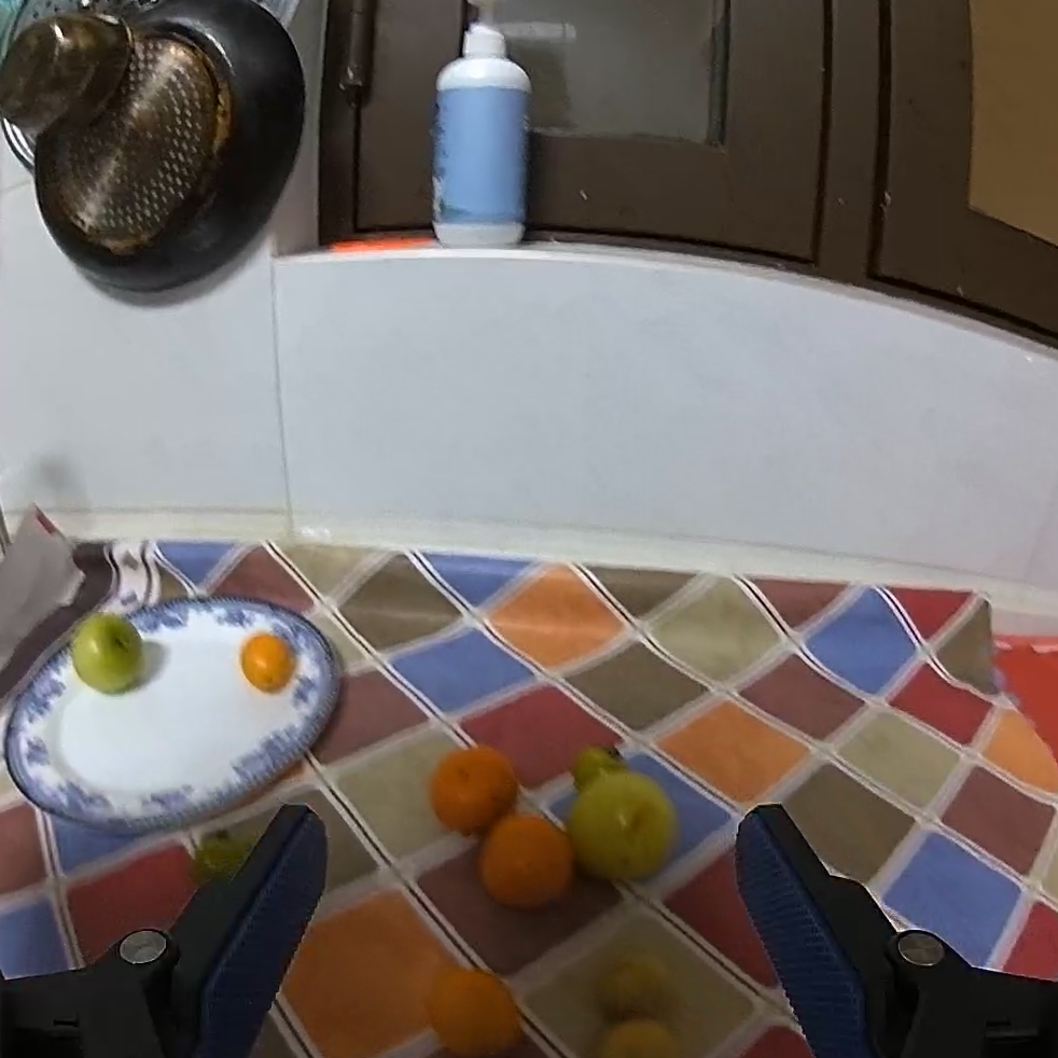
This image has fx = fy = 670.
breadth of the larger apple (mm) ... 46
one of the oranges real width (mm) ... 40
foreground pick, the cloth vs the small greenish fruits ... small greenish fruits
